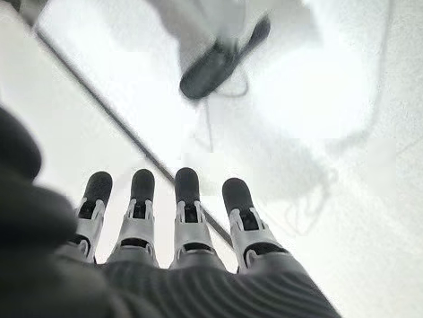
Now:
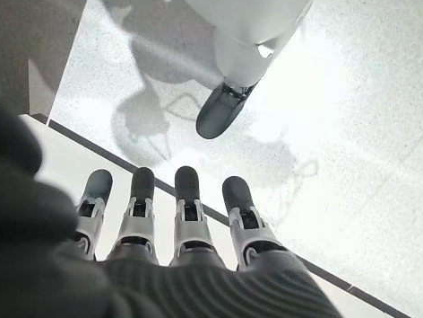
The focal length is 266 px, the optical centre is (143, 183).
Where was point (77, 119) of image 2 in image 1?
[65, 34]
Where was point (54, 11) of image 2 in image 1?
out of view
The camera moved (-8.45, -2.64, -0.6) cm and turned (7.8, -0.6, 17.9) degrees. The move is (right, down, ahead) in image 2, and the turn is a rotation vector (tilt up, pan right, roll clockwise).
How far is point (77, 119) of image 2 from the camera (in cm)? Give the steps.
Match in image 1: (65, 34)
Lens distortion: small
Without the rotation = (65, 34) rotated by (-7.8, 0.6, -17.9) degrees = (38, 106)
Parallax in x = 38 - 77 = -39 px
Pixels from centre = 38 - 143 = -105 px
Depth = (focal length * move right - pixels from centre * move ahead) / parallax = (266 * (-8.45) - (-105) * (-0.6)) / (-39) = (-2247.7 - 63) / (-39) = -2310.7 / (-39) = 59.2 cm
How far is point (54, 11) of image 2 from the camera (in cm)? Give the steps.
Match in image 1: out of view, so can't triangulate
Depth: about 54.4 cm
